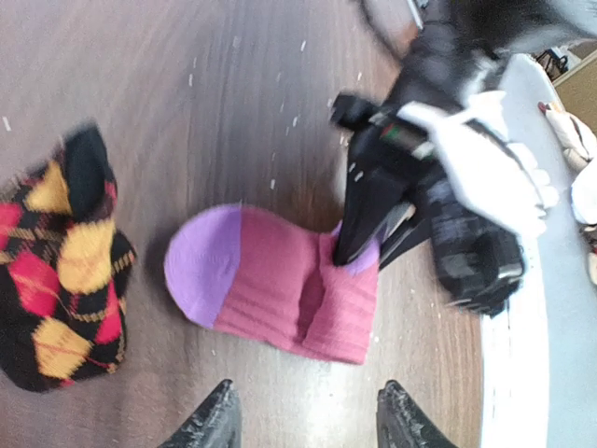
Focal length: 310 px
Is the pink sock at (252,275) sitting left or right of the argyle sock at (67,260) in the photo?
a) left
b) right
b
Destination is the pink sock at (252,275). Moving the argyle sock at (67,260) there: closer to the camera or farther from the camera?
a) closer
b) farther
b
